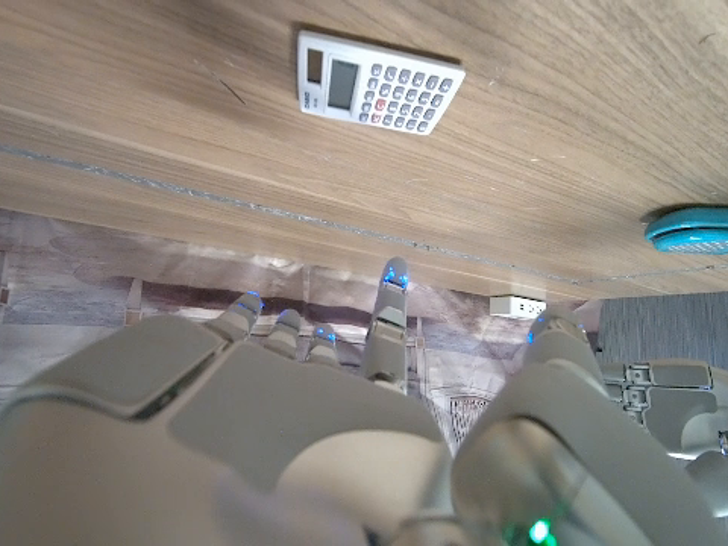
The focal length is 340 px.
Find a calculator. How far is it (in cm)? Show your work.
Pixel: (375, 85)
Edges: (298, 70), (449, 102)
Size in pixels = √((449 − 298)² + (102 − 70)²) = 154 px
True size ≈ 8.4 cm
Distance = focal length × true size / size in pixels = 340 × 8.4 / 154 = 18.5 cm
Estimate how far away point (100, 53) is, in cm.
18.6
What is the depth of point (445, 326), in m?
0.864
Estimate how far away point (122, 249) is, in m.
0.548
